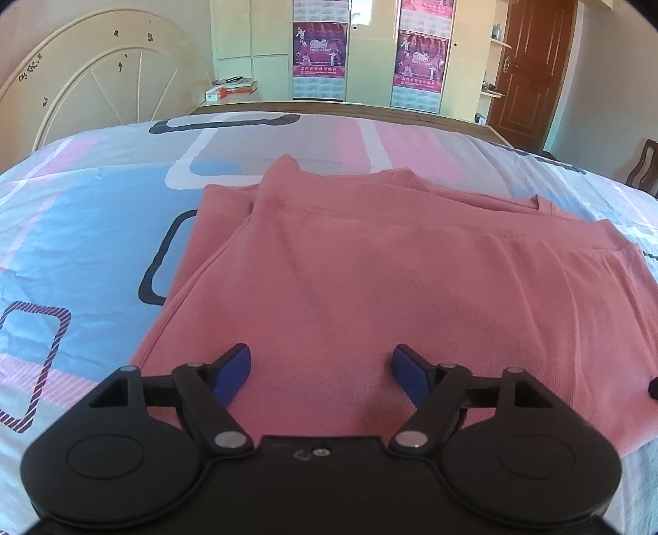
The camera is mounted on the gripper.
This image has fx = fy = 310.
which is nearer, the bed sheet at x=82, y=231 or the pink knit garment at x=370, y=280 pink knit garment
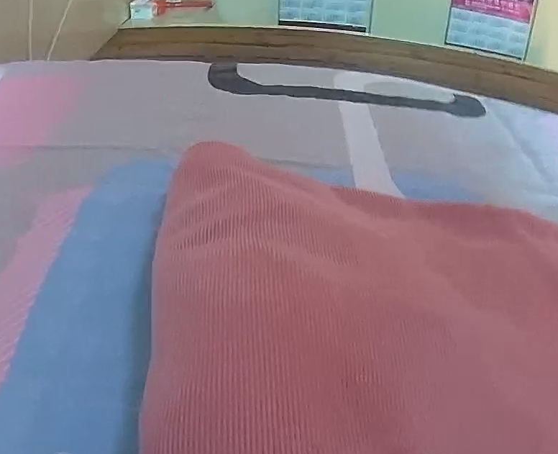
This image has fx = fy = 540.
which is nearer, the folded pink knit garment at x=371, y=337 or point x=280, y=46 folded pink knit garment at x=371, y=337
